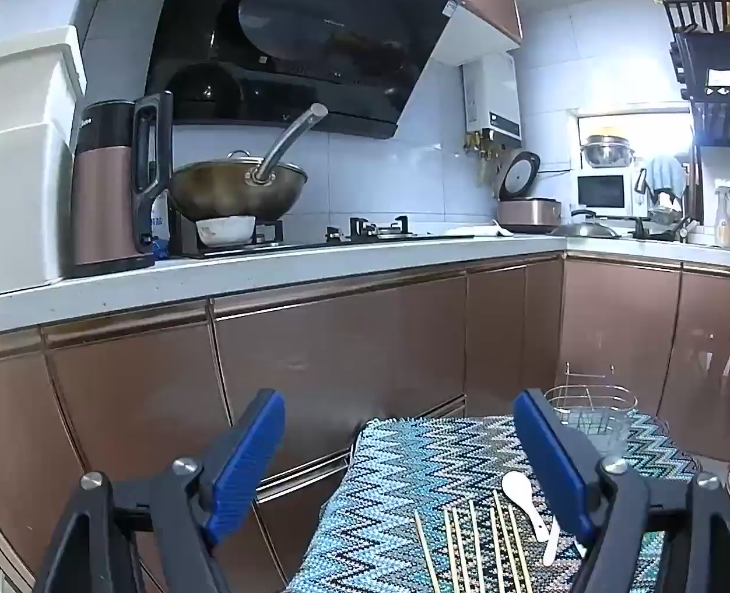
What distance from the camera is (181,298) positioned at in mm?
442

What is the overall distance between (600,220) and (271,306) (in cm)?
160.5

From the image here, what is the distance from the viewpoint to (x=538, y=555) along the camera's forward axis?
1.018 ft

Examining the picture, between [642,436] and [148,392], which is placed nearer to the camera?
[148,392]

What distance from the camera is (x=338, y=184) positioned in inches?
47.92

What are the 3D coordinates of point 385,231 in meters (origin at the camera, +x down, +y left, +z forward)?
(-0.184, -0.058, 1.009)

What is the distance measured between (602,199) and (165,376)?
71.26 inches

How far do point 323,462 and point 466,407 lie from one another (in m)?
0.43

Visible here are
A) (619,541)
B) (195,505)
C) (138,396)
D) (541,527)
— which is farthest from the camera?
(138,396)

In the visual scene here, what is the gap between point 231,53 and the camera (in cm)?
74.2

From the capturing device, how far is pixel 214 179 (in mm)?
617

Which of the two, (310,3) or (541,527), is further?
(310,3)

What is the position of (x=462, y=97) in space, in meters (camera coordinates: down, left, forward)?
(-0.986, -0.459, 1.526)

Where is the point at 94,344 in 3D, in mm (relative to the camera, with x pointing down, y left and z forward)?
(63, 363, 374)

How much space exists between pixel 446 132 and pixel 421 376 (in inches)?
48.09

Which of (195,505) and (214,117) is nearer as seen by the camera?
(195,505)

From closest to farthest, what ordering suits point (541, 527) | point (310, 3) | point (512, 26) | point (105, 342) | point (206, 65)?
point (541, 527)
point (105, 342)
point (310, 3)
point (206, 65)
point (512, 26)

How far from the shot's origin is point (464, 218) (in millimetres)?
1635

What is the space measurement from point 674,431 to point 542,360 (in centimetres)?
59.7

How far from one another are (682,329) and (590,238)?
0.46 m

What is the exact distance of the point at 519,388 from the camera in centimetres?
105.9

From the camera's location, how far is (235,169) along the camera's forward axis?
60.8 centimetres

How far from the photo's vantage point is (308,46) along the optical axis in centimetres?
78.1
